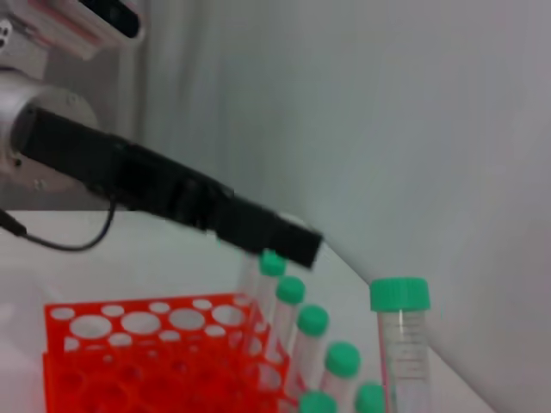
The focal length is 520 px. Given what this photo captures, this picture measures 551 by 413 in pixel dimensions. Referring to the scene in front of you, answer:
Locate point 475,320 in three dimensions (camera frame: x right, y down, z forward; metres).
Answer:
(0.183, 0.106, 0.494)

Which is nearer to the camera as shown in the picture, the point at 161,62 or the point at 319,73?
the point at 319,73

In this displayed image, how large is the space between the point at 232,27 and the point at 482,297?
701 mm

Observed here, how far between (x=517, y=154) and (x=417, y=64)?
0.163 m

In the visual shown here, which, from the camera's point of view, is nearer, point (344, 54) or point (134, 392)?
point (134, 392)

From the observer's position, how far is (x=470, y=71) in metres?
0.498

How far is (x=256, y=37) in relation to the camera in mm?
894

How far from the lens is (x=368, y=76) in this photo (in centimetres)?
63.5

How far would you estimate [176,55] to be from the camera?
4.139 ft

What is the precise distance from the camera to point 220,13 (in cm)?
102.6

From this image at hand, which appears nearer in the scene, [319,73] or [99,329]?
[99,329]

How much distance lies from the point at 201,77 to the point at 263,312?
80.5cm

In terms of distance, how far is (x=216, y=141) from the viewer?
3.456ft

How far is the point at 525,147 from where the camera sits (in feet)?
1.465

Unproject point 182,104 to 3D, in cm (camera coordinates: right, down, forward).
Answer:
(-23.4, -24.4, 123.2)

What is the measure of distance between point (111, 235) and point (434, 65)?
395mm

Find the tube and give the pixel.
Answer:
[402, 353]

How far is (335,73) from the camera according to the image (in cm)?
69.4
